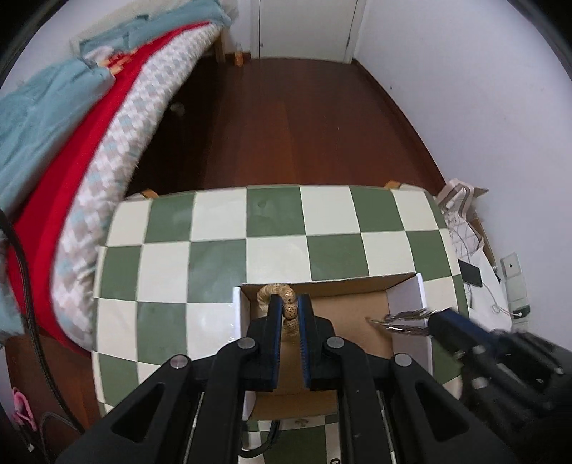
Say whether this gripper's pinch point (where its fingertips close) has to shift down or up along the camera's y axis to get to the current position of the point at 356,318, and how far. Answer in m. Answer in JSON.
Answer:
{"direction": "down", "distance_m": 0.057}

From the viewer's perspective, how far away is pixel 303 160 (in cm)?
93.1

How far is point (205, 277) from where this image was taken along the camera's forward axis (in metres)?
0.253

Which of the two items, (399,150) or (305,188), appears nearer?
(305,188)

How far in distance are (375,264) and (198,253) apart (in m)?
0.231

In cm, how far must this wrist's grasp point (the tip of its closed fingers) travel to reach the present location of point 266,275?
13.3

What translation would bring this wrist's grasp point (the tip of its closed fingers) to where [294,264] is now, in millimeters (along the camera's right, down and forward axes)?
(8, -8, 137)

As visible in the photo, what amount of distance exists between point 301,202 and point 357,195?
89mm

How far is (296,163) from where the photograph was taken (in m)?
0.923

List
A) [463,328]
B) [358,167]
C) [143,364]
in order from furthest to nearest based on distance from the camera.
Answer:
1. [358,167]
2. [143,364]
3. [463,328]

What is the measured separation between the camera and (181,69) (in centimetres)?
56.6

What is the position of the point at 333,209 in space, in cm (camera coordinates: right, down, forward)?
(6.4, -4.7, 30.3)

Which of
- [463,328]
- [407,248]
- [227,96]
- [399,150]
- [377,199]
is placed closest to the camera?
[463,328]

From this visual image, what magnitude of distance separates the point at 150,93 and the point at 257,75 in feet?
3.934

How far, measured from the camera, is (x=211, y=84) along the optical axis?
122.1 centimetres

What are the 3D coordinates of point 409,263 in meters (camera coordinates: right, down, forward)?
(0.173, 0.030, 0.278)

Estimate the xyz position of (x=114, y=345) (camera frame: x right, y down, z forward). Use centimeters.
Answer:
(-23.3, 13.9, 20.2)

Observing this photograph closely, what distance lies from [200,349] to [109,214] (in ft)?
1.013

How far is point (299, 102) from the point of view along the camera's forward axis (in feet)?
3.727

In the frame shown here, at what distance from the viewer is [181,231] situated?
0.275 m

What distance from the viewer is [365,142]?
3.368 feet

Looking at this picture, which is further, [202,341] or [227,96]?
[227,96]

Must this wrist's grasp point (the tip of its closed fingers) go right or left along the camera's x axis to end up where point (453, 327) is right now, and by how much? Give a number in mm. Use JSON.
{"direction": "right", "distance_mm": 104}

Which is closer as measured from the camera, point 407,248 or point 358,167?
point 407,248

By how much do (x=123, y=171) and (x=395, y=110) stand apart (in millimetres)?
1520

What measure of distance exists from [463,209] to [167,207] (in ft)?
2.919

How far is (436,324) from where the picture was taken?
11.5 cm
